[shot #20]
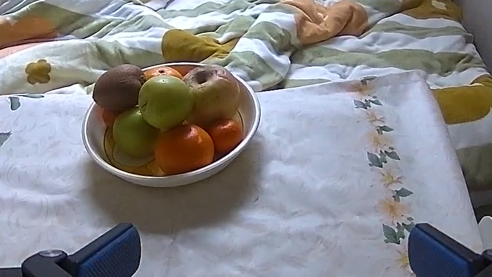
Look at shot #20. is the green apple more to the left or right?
left
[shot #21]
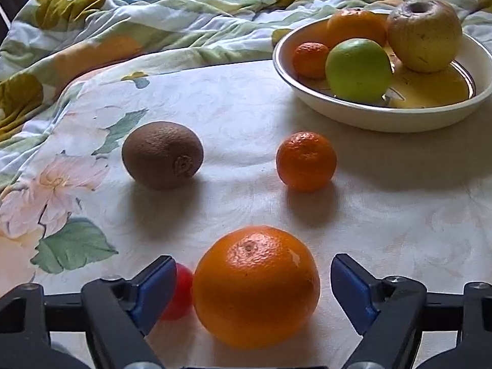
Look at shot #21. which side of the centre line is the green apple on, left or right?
right
